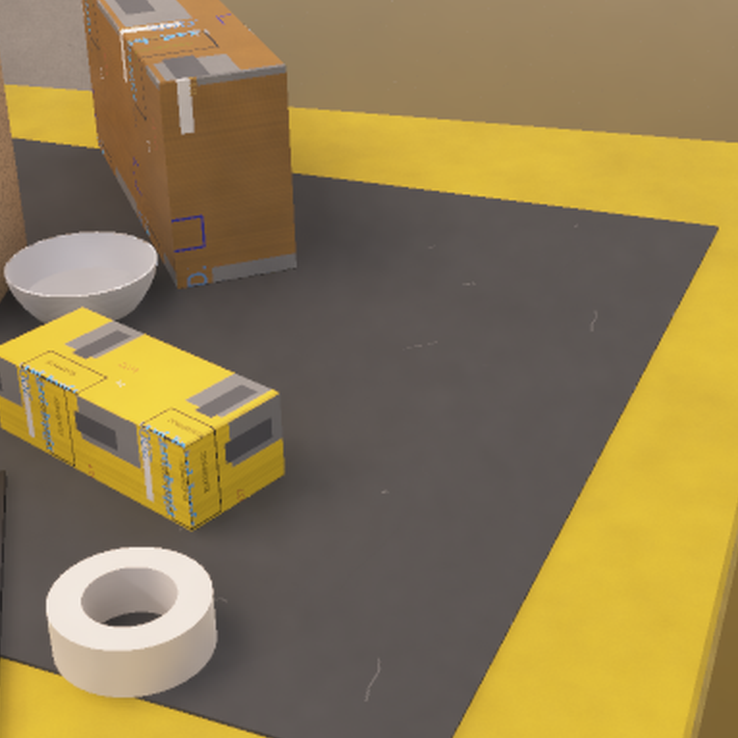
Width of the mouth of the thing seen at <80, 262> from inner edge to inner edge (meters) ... 0.071
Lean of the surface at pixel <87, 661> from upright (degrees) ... 0
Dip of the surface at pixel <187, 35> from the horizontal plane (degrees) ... 0
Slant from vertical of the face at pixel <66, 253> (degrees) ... 23
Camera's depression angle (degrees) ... 29
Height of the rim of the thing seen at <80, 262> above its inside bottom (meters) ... 0.016
